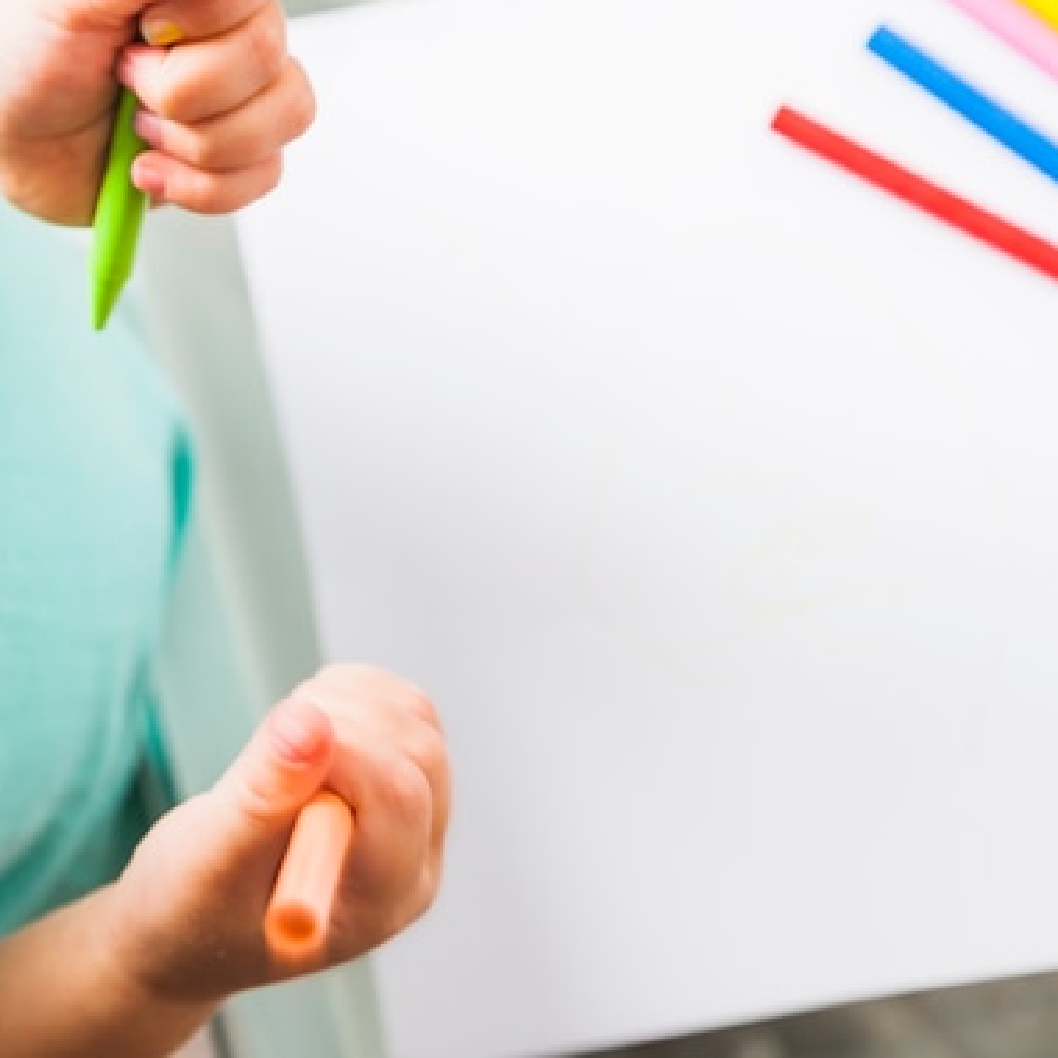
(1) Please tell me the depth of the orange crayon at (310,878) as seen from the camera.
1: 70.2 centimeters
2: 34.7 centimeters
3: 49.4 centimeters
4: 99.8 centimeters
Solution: 3
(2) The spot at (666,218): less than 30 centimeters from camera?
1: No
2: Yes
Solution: 1
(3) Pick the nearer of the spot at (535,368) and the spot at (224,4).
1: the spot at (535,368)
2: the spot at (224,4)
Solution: 2
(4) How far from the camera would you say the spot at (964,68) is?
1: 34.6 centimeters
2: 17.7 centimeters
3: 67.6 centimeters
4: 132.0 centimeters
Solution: 3
